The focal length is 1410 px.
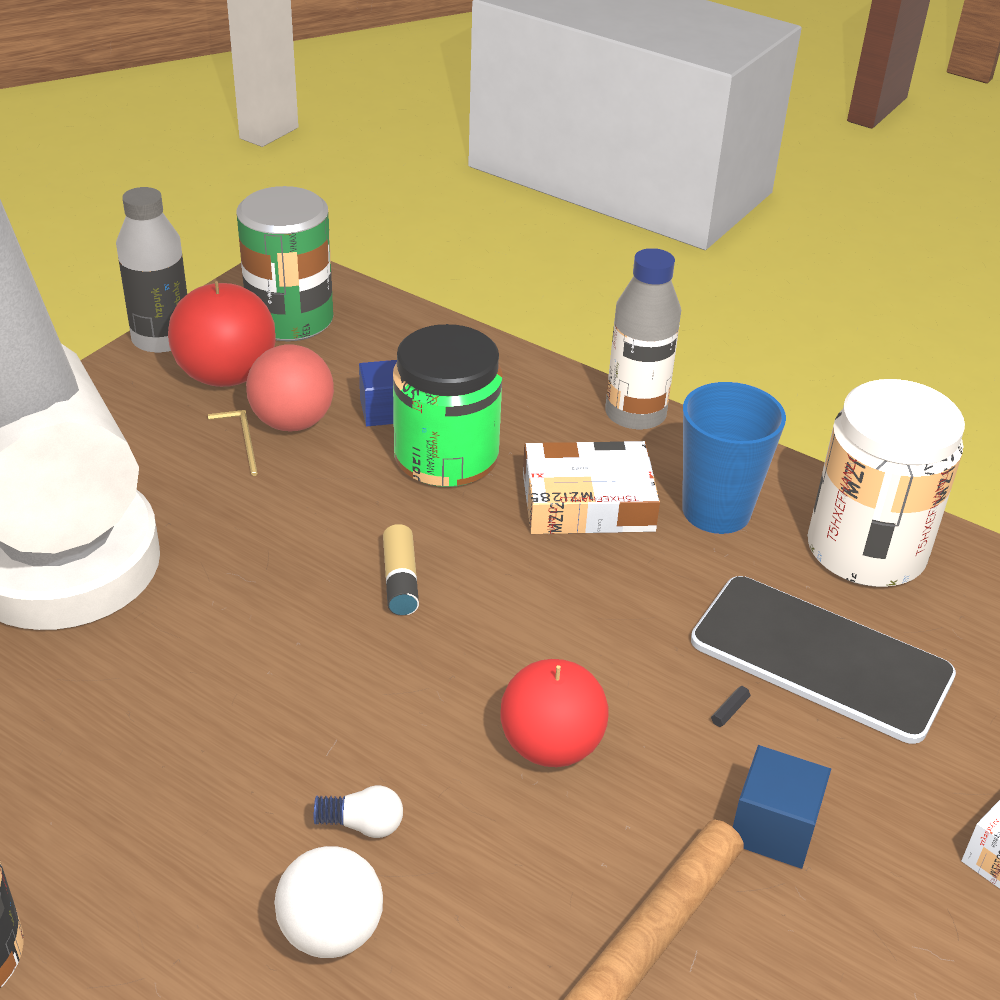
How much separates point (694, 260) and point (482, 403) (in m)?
1.876

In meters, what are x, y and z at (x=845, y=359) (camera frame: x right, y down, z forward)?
(0.625, -0.254, 2.549)

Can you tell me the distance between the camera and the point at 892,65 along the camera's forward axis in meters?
3.206

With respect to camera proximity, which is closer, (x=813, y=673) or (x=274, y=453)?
(x=813, y=673)

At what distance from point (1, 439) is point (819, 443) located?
1732mm

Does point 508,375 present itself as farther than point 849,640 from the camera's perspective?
Yes

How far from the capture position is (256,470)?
1056 mm

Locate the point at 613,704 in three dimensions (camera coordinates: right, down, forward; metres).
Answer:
(0.072, 0.130, 0.896)

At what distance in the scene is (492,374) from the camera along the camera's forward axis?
1007mm

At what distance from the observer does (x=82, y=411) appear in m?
0.860

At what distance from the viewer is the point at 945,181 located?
10.137 ft

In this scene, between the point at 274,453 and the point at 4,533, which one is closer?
the point at 4,533

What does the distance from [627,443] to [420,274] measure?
172.8 centimetres

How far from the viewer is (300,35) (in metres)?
3.541

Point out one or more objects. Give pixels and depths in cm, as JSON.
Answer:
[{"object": "jar", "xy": [886, 482], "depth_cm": 92.2}, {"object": "phone", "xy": [825, 658], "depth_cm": 92.2}]

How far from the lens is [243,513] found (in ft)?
3.354

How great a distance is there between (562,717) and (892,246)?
227.7 cm

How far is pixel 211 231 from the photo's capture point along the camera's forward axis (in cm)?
281.3
